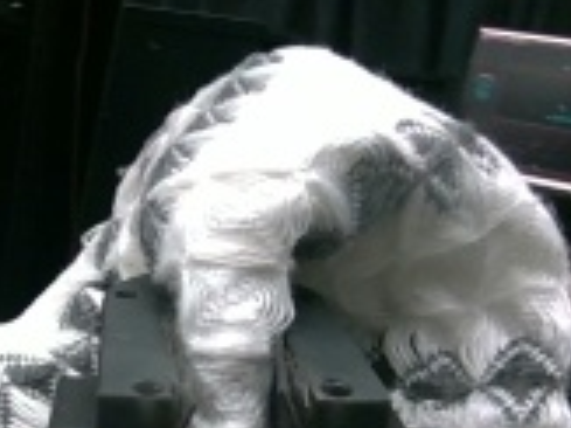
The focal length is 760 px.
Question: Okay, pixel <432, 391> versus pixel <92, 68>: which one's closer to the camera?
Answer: pixel <432, 391>

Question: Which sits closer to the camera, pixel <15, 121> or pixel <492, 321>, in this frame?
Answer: pixel <492, 321>

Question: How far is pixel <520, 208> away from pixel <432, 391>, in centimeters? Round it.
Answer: around 3 centimetres

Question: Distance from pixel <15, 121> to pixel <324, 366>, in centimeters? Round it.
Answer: around 167 centimetres

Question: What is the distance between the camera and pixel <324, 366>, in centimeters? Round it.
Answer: around 8 centimetres

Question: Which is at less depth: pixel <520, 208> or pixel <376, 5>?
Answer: pixel <520, 208>

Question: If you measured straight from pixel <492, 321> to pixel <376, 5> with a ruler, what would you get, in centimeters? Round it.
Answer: around 232 centimetres

